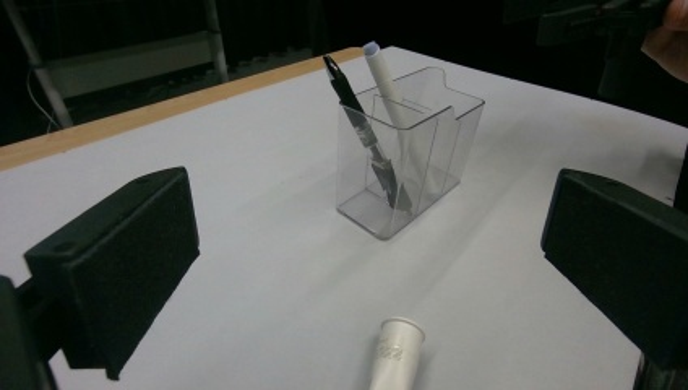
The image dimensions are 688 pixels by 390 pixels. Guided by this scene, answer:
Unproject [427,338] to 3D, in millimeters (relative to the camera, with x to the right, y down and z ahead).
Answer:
(53, 91, 224)

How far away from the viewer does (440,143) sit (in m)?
0.277

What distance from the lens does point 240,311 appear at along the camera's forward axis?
235 mm

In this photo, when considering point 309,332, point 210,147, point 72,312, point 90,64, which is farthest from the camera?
point 90,64

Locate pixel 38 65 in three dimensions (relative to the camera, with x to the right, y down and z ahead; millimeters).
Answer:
(-1141, -482, 1305)

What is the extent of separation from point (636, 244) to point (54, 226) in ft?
1.216

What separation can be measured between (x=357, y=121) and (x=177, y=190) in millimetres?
187

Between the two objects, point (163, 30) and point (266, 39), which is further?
point (266, 39)

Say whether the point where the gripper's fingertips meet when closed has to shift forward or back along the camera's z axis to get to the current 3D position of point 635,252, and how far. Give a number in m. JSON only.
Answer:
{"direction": "back", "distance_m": 0.042}

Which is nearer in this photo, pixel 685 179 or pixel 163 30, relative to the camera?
pixel 685 179

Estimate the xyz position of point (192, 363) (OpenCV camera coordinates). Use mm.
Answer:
(-89, 99, 206)

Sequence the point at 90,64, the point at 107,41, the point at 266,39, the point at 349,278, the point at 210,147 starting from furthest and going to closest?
1. the point at 266,39
2. the point at 107,41
3. the point at 90,64
4. the point at 210,147
5. the point at 349,278

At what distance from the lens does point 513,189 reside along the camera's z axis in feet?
1.160

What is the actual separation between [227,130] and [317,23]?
1.323 metres

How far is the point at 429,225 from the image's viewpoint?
0.308 m

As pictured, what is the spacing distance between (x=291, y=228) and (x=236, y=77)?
231.3 cm

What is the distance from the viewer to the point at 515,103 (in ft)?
1.711

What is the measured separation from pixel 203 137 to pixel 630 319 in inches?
16.48

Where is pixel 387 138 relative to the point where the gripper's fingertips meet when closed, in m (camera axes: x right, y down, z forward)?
(0.024, -0.033, 0.131)

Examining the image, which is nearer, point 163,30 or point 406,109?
point 406,109

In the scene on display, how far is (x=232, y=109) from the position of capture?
474 millimetres

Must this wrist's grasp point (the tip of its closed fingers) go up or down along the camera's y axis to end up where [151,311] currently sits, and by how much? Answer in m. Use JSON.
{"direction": "down", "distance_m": 0.027}

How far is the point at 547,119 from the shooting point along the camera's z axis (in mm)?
481

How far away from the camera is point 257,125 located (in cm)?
44.1

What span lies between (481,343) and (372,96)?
194 mm

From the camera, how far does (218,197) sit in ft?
1.076

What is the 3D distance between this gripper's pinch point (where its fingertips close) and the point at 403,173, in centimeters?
15.0
